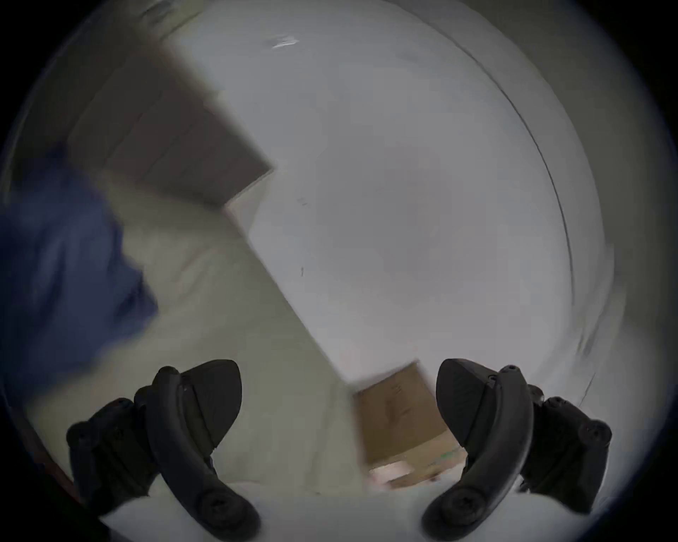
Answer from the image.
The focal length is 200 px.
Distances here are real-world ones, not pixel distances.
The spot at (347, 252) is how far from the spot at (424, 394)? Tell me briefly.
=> approx 93.7 cm
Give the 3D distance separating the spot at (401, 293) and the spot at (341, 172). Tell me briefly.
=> ~78.6 cm
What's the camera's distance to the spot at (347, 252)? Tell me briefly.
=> That's 111.1 cm.
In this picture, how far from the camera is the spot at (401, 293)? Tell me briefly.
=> Depth: 115.7 cm.
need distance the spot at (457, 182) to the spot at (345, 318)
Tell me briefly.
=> Roughly 111.3 cm.
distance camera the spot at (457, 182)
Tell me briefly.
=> It's roughly 106.5 cm from the lens.
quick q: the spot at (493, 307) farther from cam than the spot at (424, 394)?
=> Yes
